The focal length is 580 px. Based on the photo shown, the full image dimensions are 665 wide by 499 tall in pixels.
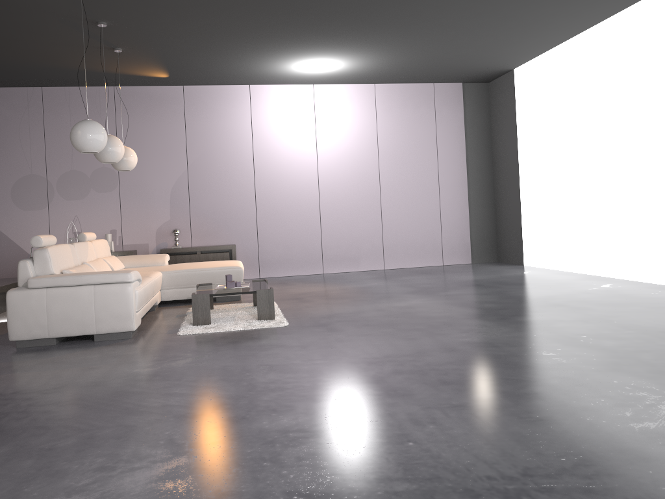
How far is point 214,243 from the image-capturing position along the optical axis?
8.80 m

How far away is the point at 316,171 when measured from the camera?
9.09m

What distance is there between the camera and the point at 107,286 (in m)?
4.52

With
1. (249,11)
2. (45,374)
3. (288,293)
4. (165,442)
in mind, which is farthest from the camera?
(288,293)

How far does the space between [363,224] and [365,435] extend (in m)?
6.99

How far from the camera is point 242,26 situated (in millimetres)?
6237

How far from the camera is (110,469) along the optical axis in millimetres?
2091

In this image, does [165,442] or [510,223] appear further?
[510,223]

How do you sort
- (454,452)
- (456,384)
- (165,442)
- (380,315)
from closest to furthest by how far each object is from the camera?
(454,452)
(165,442)
(456,384)
(380,315)

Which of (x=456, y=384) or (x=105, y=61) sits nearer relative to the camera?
(x=456, y=384)

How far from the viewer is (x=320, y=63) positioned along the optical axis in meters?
7.91

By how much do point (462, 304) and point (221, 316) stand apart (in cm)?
226

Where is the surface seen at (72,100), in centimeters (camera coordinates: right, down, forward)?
(-382, -177, 845)

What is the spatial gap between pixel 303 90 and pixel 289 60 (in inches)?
56.0

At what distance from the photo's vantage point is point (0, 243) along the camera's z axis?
8.27 m

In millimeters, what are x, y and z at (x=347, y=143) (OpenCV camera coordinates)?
(244, -1231, 9181)

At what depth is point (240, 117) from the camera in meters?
8.88

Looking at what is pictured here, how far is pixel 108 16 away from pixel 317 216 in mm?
4373

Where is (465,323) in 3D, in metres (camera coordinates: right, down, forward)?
(1.04, 0.80, 4.48)

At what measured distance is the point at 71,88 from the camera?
8.44 m

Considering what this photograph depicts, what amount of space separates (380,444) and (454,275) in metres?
5.95

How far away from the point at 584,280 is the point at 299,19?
4.36 meters

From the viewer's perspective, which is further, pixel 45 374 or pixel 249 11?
pixel 249 11
